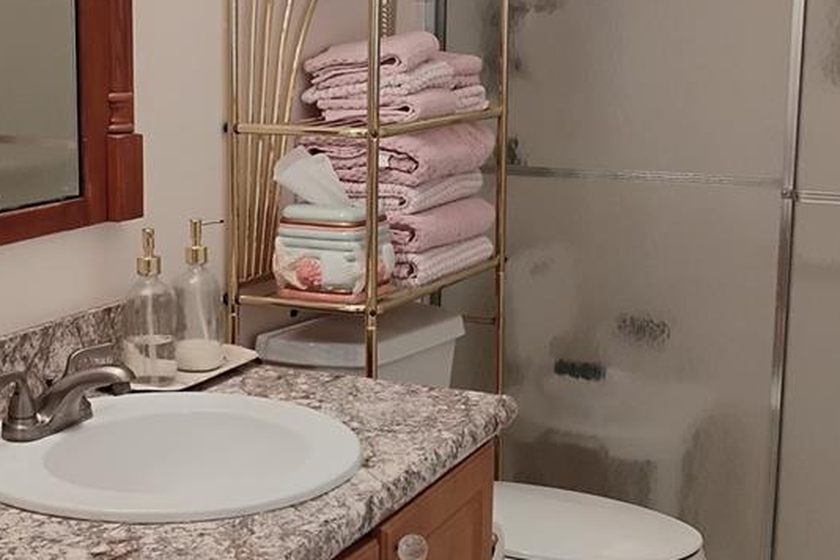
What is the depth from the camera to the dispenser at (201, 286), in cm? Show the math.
Edges: (199, 220), (199, 373)
Real size across the view ≈ 22.1 cm
Size in the image = 373 − 220 = 153 px
Focal length ≈ 1530 px
Depth = focal length × real size ÷ size in the image = 1530 × 22.1 ÷ 153 = 221.0 cm
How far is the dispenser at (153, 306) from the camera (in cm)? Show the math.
Edges: (147, 226), (150, 387)
Real size across the view ≈ 22.7 cm
Size in the image = √((150 − 147)² + (387 − 226)²) = 161 px
Depth = focal length × real size ÷ size in the image = 1530 × 22.7 ÷ 161 = 215.7 cm
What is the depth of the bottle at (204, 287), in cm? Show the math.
Edges: (199, 220), (199, 373)
Real size across the view ≈ 22.0 cm
Size in the image = 373 − 220 = 153 px
Depth = focal length × real size ÷ size in the image = 1530 × 22.0 ÷ 153 = 220.0 cm
